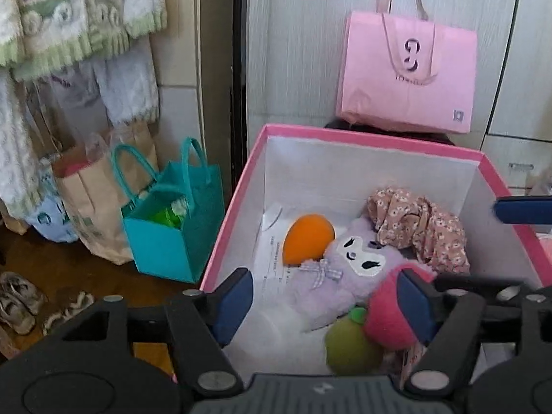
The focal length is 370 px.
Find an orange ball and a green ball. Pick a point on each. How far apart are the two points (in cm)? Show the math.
Orange ball: pixel (307, 240), depth ≈ 30.9 cm
Green ball: pixel (350, 352), depth ≈ 21.7 cm
Gap across the image ≈ 6.9 cm
Depth gap = 30.9 − 21.7 = 9.2 cm
Straight-line distance = √(gap across the image² + depth gap²) = √(6.9² + 9.2²) = 11.5 cm
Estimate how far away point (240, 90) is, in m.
0.970
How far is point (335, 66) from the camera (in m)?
0.908
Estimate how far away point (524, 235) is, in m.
0.232
